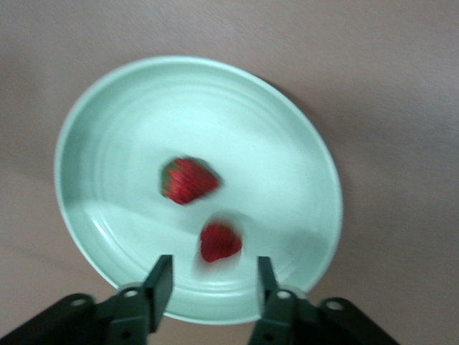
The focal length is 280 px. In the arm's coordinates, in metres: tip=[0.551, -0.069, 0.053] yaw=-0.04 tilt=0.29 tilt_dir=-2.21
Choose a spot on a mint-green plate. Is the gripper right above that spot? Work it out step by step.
Mint-green plate: pixel (107, 129)
Going straight down, the gripper lands at: (225, 246)
Offset right in the picture: about -0.082 m
Offset up in the picture: about 0.082 m
Picture right, in the arm's axes = (cos(yaw), sin(yaw)) = (cos(-0.04), sin(-0.04)) = (0.999, -0.040)
Picture up, in the arm's axes = (-sin(yaw), cos(yaw)) = (0.040, 0.999)
Move = offset right * picture right + offset up * picture up = -0.082 * (0.999, -0.040) + 0.082 * (0.040, 0.999) = (-0.079, 0.085) m
Goal = tip + move = (0.551, -0.069) + (-0.079, 0.085) = (0.472, 0.016) m
Length of the move = sqrt((-0.079)^2 + 0.085^2) = 0.116 m
Lined up (within 0.02 m)? 0.116 >= 0.02, so no
